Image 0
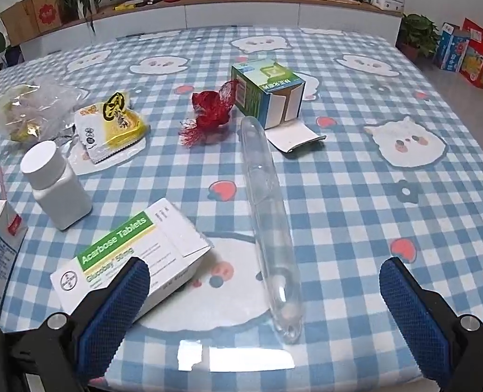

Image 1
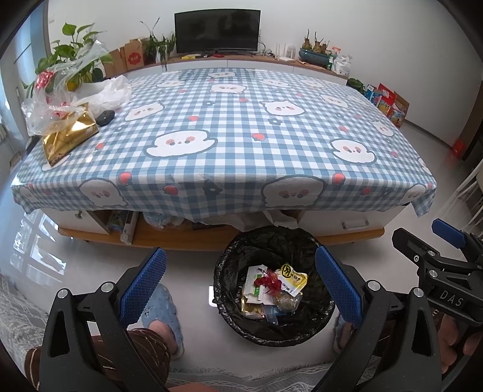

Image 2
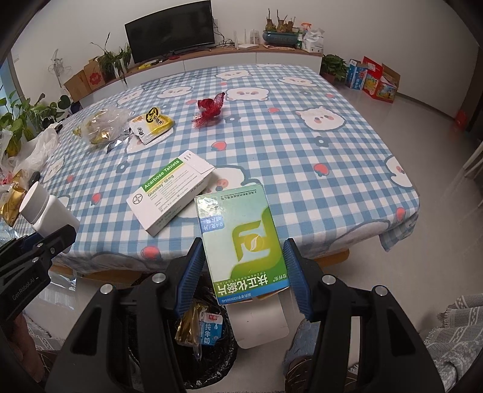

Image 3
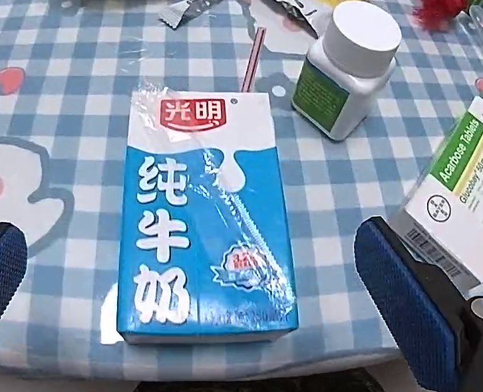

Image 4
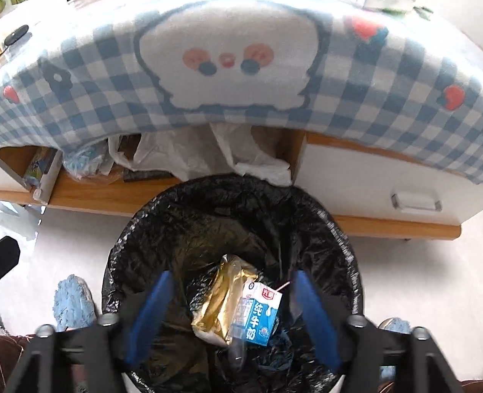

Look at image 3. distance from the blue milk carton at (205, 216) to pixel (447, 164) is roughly 14.0cm
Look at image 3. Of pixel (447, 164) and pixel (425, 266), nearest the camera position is pixel (425, 266).
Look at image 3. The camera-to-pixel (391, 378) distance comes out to 61.9cm.
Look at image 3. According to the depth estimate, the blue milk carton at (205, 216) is 15.7cm from the camera.
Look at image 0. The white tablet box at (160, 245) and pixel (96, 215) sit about 8.9cm from each other.
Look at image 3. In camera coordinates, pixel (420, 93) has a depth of 25.8cm.
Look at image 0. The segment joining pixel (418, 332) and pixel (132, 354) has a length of 16.9cm.
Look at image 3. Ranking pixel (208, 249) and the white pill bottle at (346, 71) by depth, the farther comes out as the white pill bottle at (346, 71).
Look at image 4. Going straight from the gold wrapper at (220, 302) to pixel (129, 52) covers 40.9cm.
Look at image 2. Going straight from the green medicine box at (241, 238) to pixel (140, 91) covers 62.2cm.
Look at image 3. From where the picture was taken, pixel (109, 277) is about 18.2cm away.
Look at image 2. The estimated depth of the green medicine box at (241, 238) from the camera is 11.6cm.
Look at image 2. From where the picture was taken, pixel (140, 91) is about 47.1cm away.
